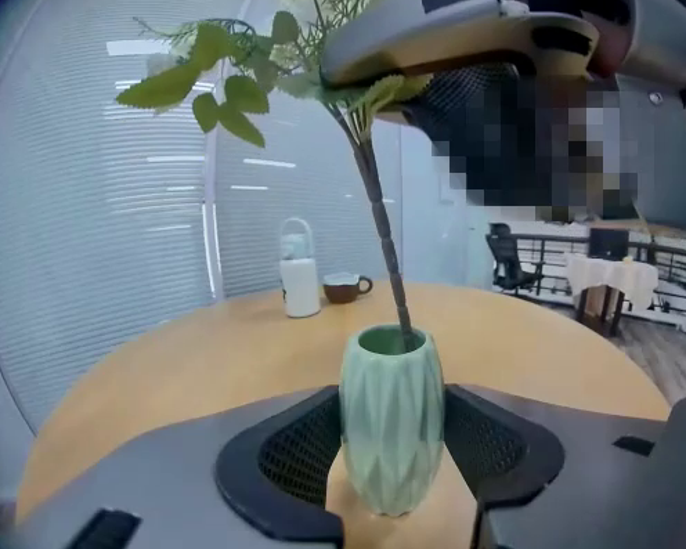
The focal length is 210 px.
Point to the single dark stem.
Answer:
(386,244)

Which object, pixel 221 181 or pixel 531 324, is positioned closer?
pixel 531 324

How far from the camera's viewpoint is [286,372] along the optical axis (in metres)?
0.268

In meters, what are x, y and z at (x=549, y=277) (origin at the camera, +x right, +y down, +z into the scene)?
(2.822, 0.005, 2.030)

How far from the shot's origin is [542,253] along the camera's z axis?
82.74 inches

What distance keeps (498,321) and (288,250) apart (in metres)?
0.463

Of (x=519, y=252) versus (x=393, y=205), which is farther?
(x=519, y=252)

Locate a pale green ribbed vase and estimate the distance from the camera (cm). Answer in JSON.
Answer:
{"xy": [392, 421], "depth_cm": 6.9}

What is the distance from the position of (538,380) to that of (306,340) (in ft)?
1.164

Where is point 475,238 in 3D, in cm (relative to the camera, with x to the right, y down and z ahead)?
(151.6, -44.2, 210.8)

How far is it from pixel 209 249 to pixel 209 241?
31 mm

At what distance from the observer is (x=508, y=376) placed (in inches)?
7.43

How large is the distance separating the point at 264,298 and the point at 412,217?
3.724 feet

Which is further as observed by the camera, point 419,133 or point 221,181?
point 419,133

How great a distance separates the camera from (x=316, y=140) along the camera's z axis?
93.4 cm

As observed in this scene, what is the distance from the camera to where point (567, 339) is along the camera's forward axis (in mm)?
220

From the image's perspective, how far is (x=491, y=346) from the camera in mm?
263

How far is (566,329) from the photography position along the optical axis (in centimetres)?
24.8

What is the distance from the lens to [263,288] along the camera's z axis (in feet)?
2.924
